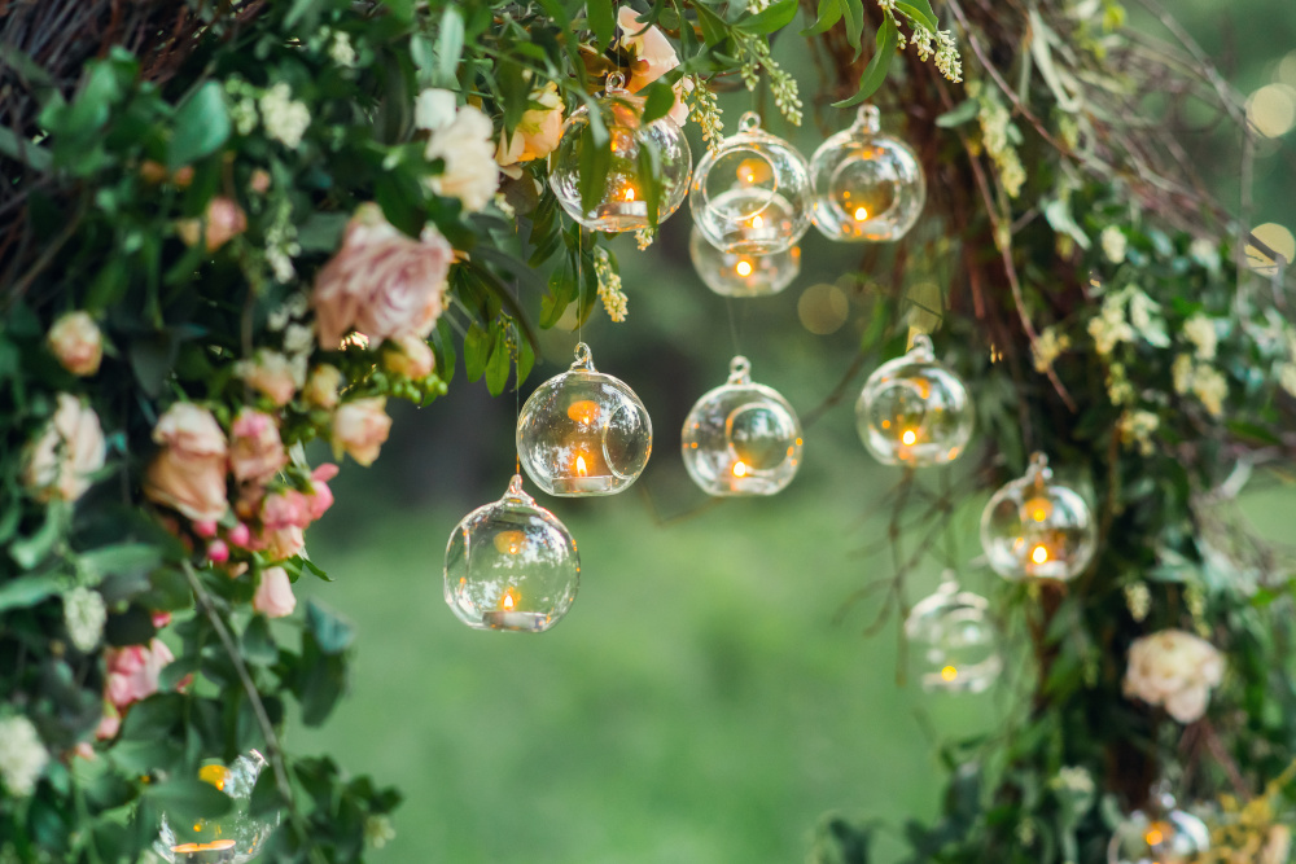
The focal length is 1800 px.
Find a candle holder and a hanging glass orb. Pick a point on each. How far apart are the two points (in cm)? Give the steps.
Candle holder: at (511, 566), depth ≈ 108.1 cm
Hanging glass orb: at (621, 163), depth ≈ 106.0 cm
Gap across the image ≈ 24.8 cm
Depth gap = 108.1 - 106.0 = 2.1 cm
Total distance = sqrt(gap across the image^2 + depth gap^2) = sqrt(24.8^2 + 2.1^2) = 24.9 cm
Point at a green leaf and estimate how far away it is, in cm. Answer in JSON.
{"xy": [875, 65], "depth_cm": 104.0}
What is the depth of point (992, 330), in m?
1.599
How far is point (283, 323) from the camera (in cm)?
89.2
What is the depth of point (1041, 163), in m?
1.490
